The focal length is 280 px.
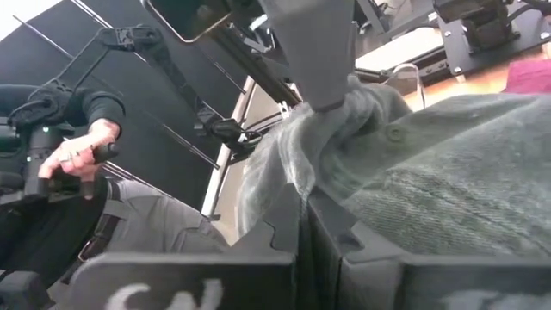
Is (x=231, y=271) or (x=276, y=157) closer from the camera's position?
(x=231, y=271)

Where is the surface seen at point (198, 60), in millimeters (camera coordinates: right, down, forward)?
(-844, -1042, 3121)

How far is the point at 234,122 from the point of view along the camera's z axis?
78.5 centimetres

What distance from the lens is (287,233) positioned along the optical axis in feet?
0.219

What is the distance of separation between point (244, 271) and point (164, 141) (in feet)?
9.015

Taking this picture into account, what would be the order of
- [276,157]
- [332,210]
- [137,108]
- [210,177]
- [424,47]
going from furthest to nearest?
[210,177]
[137,108]
[424,47]
[276,157]
[332,210]

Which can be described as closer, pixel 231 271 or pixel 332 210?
pixel 231 271

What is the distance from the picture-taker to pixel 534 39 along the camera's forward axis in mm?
405

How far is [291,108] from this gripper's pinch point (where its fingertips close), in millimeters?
536

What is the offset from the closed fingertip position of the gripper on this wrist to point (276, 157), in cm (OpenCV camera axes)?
(-0.9, -1.7, 1.0)

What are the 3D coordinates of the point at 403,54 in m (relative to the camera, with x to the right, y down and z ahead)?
(0.280, -0.214, 0.600)

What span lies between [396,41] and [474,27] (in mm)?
220

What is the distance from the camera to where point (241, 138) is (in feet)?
2.638

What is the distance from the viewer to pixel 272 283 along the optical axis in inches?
1.34

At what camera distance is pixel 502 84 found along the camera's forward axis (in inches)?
16.48

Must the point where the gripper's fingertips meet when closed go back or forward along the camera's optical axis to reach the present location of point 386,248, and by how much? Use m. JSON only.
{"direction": "back", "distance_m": 0.048}

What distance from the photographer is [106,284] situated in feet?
0.113

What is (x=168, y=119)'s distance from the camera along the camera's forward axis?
2681 mm

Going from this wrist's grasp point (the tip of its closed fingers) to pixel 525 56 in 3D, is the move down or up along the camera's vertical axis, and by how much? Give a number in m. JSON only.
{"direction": "up", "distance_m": 0.164}

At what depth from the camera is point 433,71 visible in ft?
1.642

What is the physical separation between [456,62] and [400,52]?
6.18 inches

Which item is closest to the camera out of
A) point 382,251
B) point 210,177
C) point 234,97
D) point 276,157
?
point 382,251

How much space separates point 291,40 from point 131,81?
109.47 inches

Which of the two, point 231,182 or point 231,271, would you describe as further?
point 231,182

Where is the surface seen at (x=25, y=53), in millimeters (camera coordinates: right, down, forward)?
(-1569, -631, 1748)

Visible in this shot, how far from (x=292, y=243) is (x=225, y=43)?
524 millimetres

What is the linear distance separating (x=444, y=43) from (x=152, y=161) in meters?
2.381
